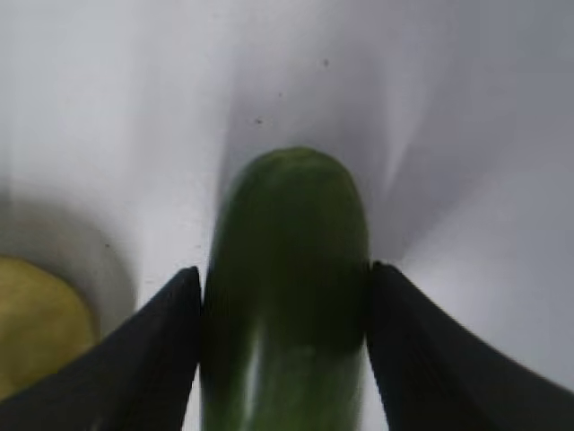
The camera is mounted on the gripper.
Fingertips: closer than 80 mm to the pear located at (36, 324)?
Answer: yes
Fingertips: closer than 52 mm to the cucumber located at (287, 198)?
Answer: yes
